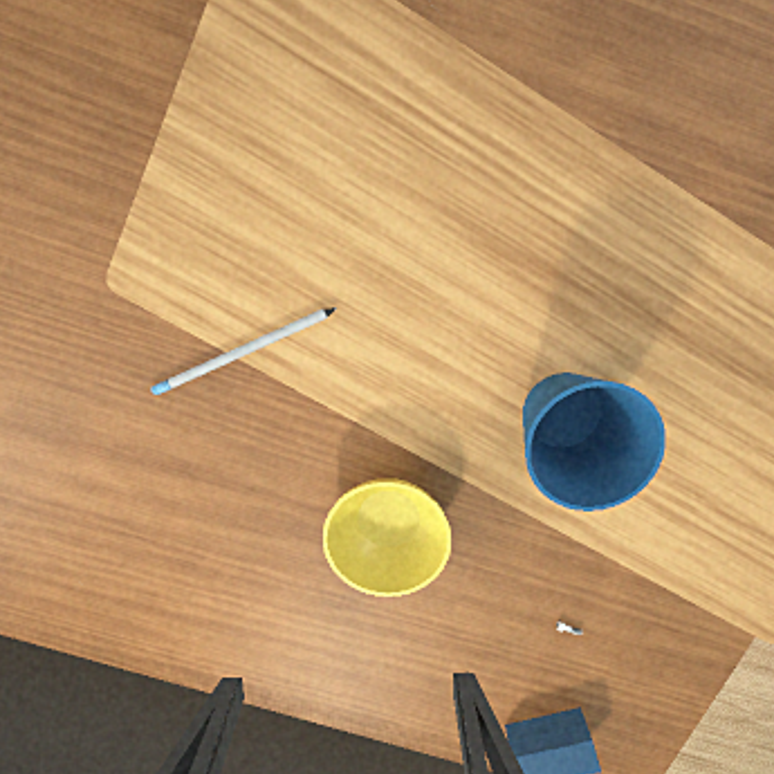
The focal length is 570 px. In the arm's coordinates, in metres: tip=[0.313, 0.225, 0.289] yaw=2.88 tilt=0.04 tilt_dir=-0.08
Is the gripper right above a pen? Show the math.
Pen: at (243, 351)
Where the gripper would land: (392, 374)
Error right in the image ≈ -0.103 m
Error up in the image ≈ 0.018 m
Image right, in the arm's axes = (cos(yaw), sin(yaw)) = (cos(2.88), sin(2.88)) = (-0.966, 0.259)
Image up, in the arm's axes = (-sin(yaw), cos(yaw)) = (-0.259, -0.966)
Move = error right * image right + error up * image up = -0.103 * (-0.966, 0.259) + 0.018 * (-0.259, -0.966) = (0.095, -0.044) m
Target = tip + move = (0.313, 0.225) + (0.095, -0.044) = (0.408, 0.181) m
Distance to move = sqrt(0.095^2 + (-0.044)^2) = 0.105 m
Lined up (within 0.02 m)? 0.105 >= 0.02, so no
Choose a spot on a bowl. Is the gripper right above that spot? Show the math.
Bowl: at (387, 537)
Where the gripper would land: (392, 374)
Error right in the image ≈ -0.006 m
Error up in the image ≈ -0.129 m
Image right, in the arm's axes = (cos(yaw), sin(yaw)) = (cos(2.88), sin(2.88)) = (-0.966, 0.259)
Image up, in the arm's axes = (-sin(yaw), cos(yaw)) = (-0.259, -0.966)
Move = error right * image right + error up * image up = -0.006 * (-0.966, 0.259) + (-0.129) * (-0.259, -0.966) = (0.039, 0.123) m
Target = tip + move = (0.313, 0.225) + (0.039, 0.123) = (0.352, 0.348) m
Distance to move = sqrt(0.039^2 + 0.123^2) = 0.129 m
Lined up (within 0.02 m)? 0.129 >= 0.02, so no
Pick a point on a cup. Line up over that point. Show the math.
Cup: at (591, 440)
Where the gripper would land: (392, 374)
Error right in the image ≈ 0.142 m
Error up in the image ≈ -0.047 m
Image right, in the arm's axes = (cos(yaw), sin(yaw)) = (cos(2.88), sin(2.88)) = (-0.966, 0.259)
Image up, in the arm's axes = (-sin(yaw), cos(yaw)) = (-0.259, -0.966)
Move = error right * image right + error up * image up = 0.142 * (-0.966, 0.259) + (-0.047) * (-0.259, -0.966) = (-0.125, 0.082) m
Target = tip + move = (0.313, 0.225) + (-0.125, 0.082) = (0.188, 0.307) m
Distance to move = sqrt((-0.125)^2 + 0.082^2) = 0.149 m
Lined up before moving (within 0.02 m)? 0.149 >= 0.02, so no
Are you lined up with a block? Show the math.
Block: at (553, 748)
Where the gripper would land: (392, 374)
Error right in the image ≈ 0.130 m
Error up in the image ≈ -0.307 m
Image right, in the arm's axes = (cos(yaw), sin(yaw)) = (cos(2.88), sin(2.88)) = (-0.966, 0.259)
Image up, in the arm's axes = (-sin(yaw), cos(yaw)) = (-0.259, -0.966)
Move = error right * image right + error up * image up = 0.130 * (-0.966, 0.259) + (-0.307) * (-0.259, -0.966) = (-0.046, 0.330) m
Target = tip + move = (0.313, 0.225) + (-0.046, 0.330) = (0.267, 0.555) m
Distance to move = sqrt((-0.046)^2 + 0.330^2) = 0.333 m
Lined up (within 0.02 m)? 0.333 >= 0.02, so no
